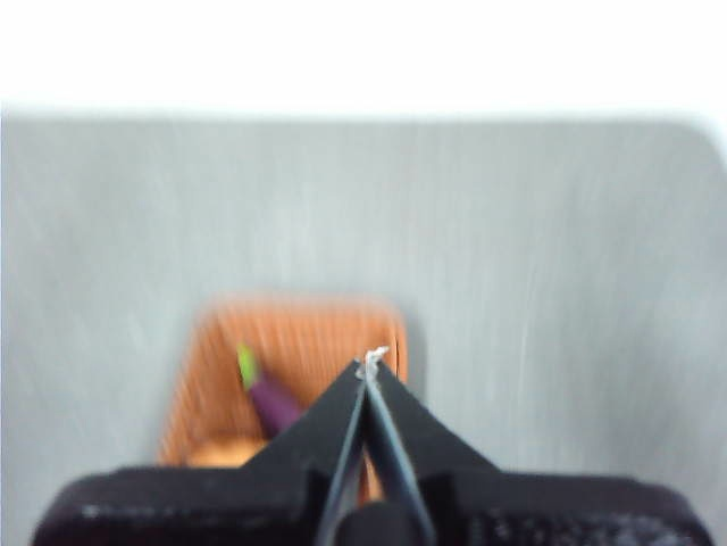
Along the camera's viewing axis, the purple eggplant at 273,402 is 43.9cm out.
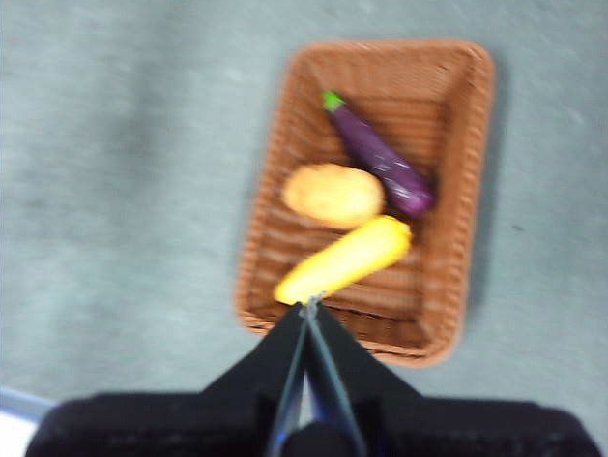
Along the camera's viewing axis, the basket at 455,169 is 38.5cm out.
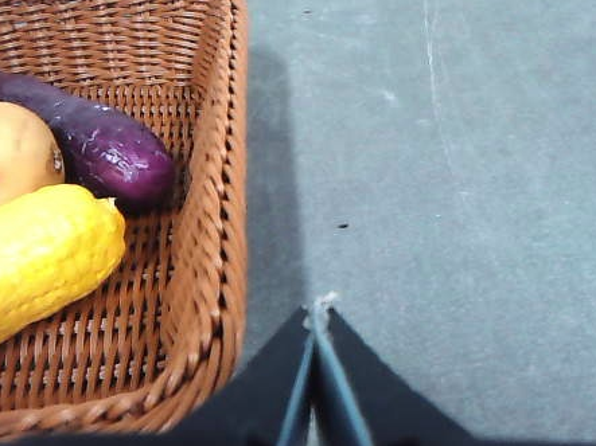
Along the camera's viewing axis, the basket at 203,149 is 25.7cm out.
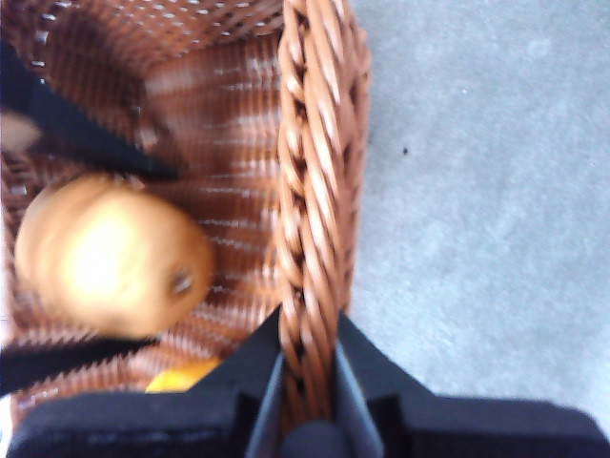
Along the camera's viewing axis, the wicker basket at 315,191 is 9.8cm out.
